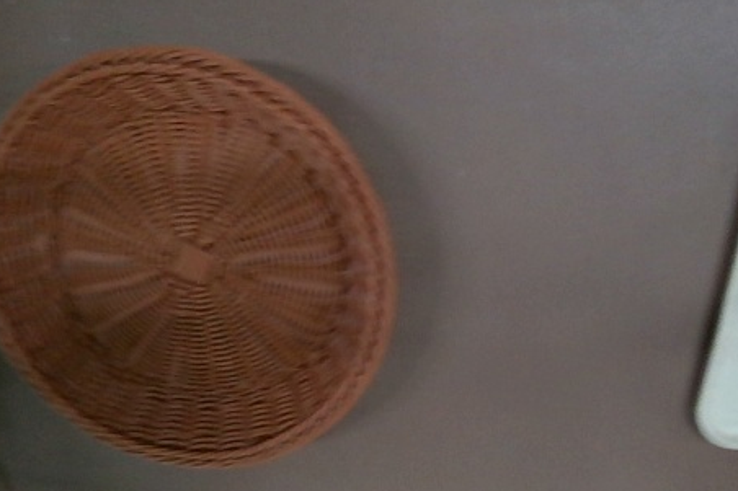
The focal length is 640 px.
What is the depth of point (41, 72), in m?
0.437
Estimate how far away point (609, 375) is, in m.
0.479
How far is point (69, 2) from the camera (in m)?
0.421
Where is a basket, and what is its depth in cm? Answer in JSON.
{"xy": [182, 256], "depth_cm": 46.0}
